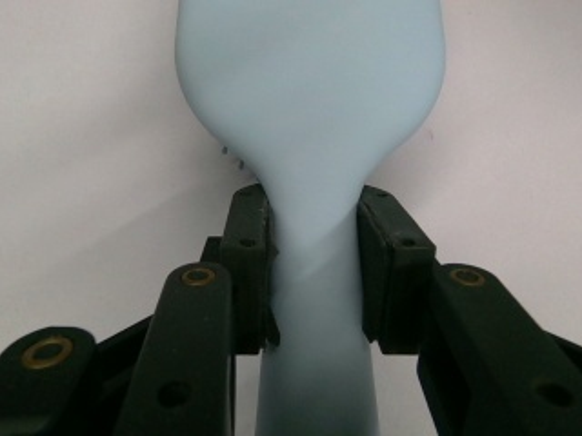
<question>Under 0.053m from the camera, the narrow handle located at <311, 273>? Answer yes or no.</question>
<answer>no</answer>
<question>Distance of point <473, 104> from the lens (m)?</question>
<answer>roughly 0.152m</answer>
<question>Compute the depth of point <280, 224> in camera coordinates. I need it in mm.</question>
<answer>roughly 98mm</answer>
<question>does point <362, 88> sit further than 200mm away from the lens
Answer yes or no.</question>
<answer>no</answer>
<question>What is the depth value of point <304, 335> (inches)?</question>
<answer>roughly 3.5in</answer>
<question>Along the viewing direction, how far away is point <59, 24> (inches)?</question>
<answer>roughly 5.8in</answer>
